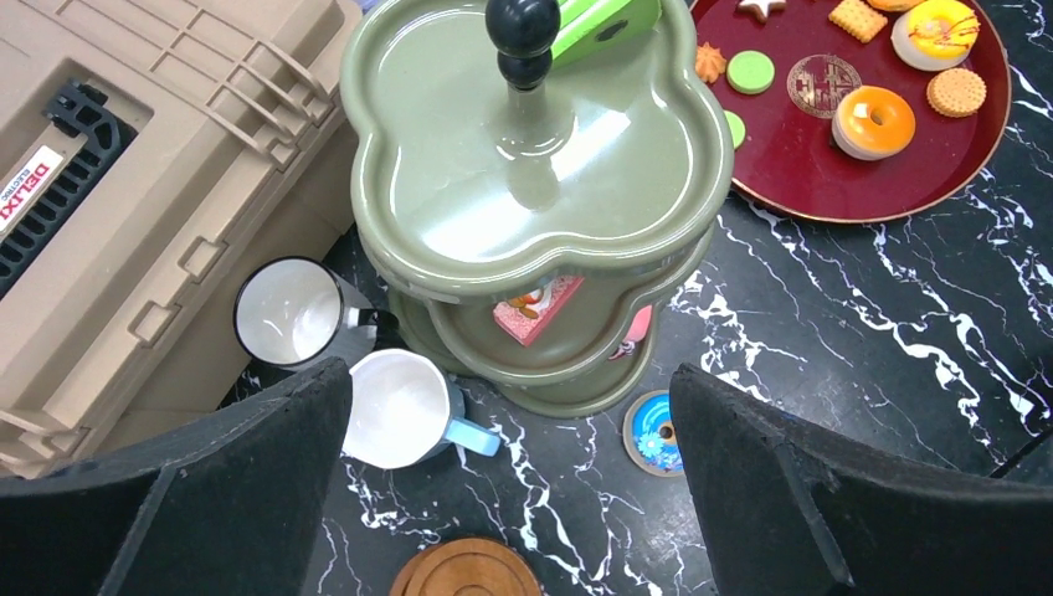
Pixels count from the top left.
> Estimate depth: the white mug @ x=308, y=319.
Roughly 45.7 cm.
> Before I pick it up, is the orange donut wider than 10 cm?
No.
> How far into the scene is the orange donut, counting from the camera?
Roughly 47.4 cm.
